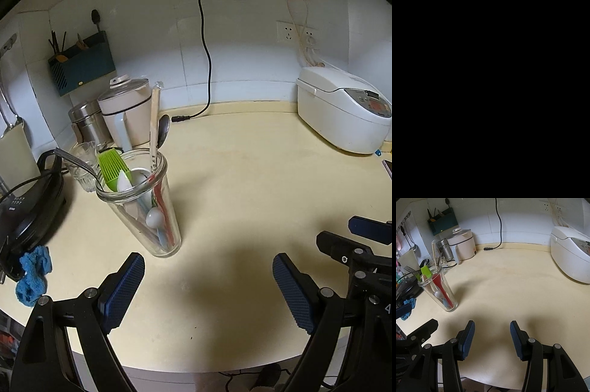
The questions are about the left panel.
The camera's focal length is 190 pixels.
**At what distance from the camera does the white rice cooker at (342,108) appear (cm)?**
The camera is 31.0 cm from the white rice cooker at (342,108).

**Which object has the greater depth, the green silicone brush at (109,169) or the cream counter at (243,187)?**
The cream counter is more distant.

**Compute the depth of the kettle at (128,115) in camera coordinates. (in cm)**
That's 46.0 cm.

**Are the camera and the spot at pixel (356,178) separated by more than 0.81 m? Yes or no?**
no

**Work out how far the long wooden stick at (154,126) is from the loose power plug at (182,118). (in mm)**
It comes to 497 mm.

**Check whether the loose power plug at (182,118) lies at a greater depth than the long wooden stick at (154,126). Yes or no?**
yes

